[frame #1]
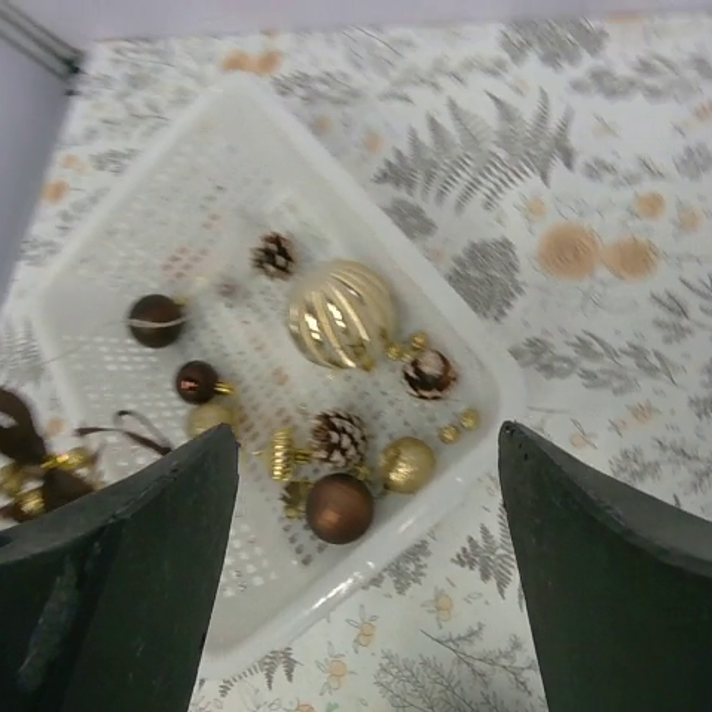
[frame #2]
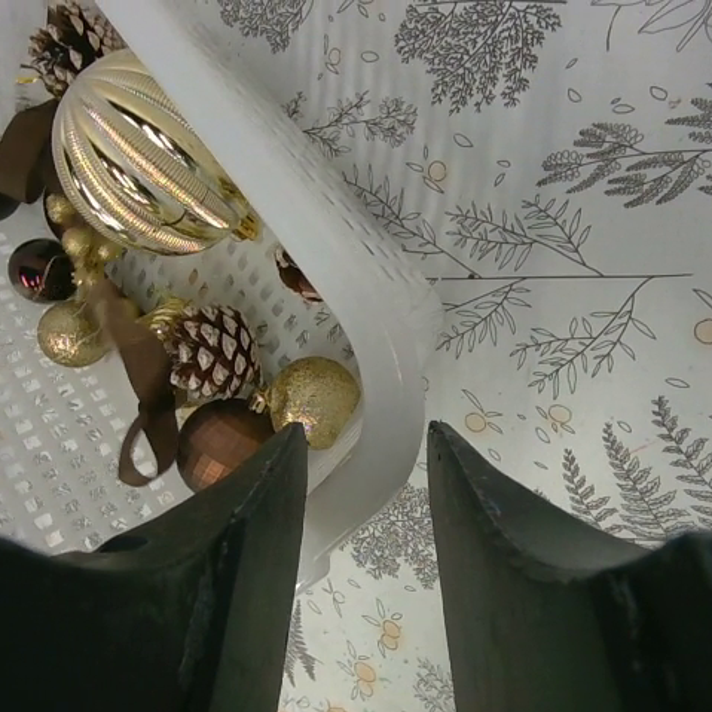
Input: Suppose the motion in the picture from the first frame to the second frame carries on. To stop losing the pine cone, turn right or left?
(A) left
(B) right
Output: A
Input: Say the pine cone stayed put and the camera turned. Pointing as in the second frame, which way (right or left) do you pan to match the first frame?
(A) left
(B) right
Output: A
